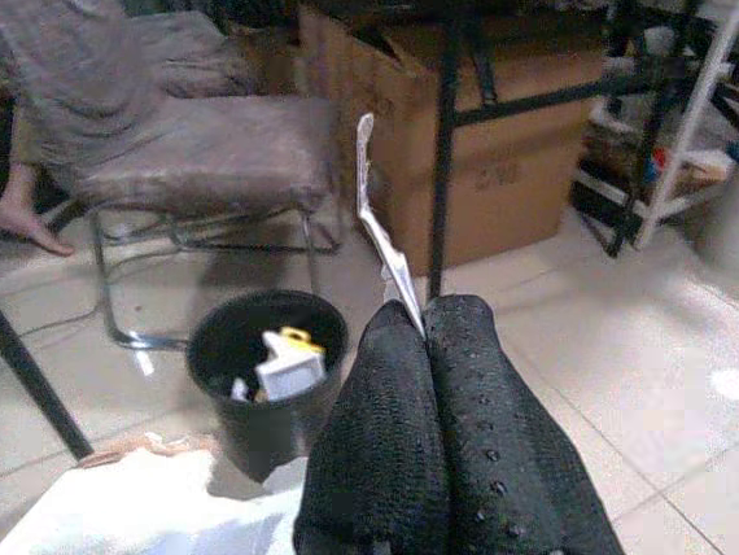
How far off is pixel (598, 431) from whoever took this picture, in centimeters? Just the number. 97.0
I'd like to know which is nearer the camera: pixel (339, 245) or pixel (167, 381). pixel (167, 381)
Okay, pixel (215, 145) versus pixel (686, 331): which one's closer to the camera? pixel (215, 145)
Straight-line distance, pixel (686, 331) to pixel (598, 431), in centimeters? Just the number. 37.8
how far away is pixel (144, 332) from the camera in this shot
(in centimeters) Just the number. 118.2
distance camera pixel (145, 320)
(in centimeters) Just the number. 120.7
